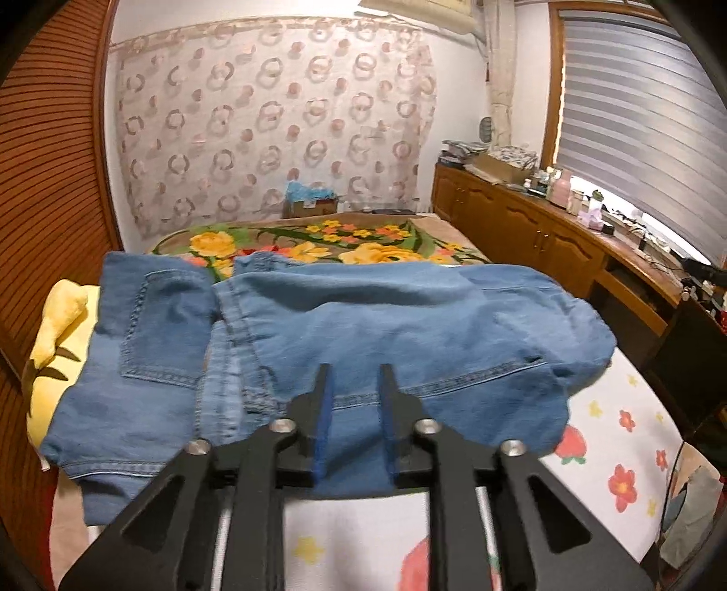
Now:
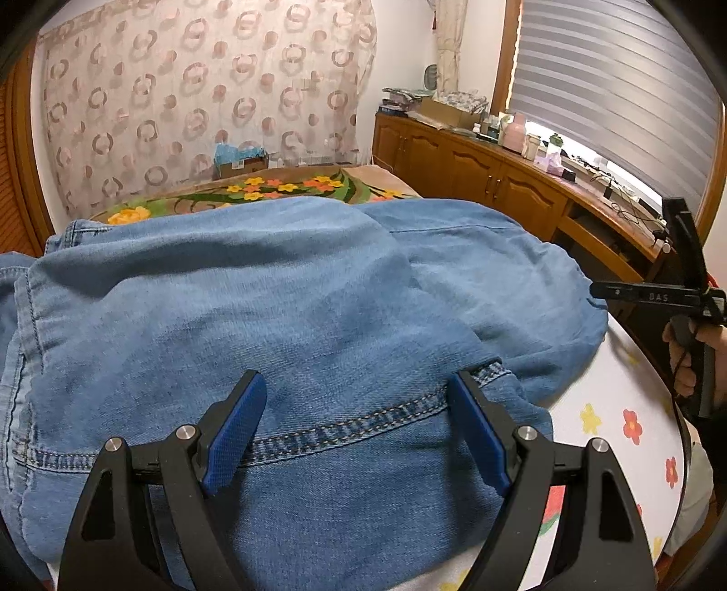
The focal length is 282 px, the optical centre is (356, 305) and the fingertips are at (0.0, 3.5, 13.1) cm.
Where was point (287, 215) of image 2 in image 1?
[422, 276]
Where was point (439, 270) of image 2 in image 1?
[506, 316]
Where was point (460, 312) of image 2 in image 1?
[520, 338]
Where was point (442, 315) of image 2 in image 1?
[512, 336]
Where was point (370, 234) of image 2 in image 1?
[472, 292]
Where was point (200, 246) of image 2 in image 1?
[381, 290]
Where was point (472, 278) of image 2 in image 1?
[525, 322]
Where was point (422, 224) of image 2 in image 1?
[494, 284]
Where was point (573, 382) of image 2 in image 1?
[585, 386]
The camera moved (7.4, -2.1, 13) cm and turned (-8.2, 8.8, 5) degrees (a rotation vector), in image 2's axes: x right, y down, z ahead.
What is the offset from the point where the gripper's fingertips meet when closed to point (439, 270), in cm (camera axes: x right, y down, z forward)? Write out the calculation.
Match in image 1: (506, 316)
Lens distortion: too large to triangulate
Estimated depth ≈ 19.9 cm
Right of the camera ≈ 6.1 cm
Down from the camera ≈ -2.6 cm
From the fingertips = (right, down, depth) − fingertips = (6.1, -2.6, 19.9) − (0.0, 3.5, 13.1) = (6.1, -6.1, 6.8) cm
Would closing now pinch that exact spot? no
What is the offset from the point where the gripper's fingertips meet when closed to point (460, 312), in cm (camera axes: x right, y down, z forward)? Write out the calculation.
Match in image 1: (520, 338)
Lens distortion: too large to triangulate
Estimated depth ≈ 16.6 cm
Right of the camera ≈ 6.4 cm
Down from the camera ≈ 0.4 cm
From the fingertips = (right, down, depth) − fingertips = (6.4, 0.4, 16.6) − (0.0, 3.5, 13.1) = (6.4, -3.1, 3.5) cm
Would closing now pinch that exact spot? no
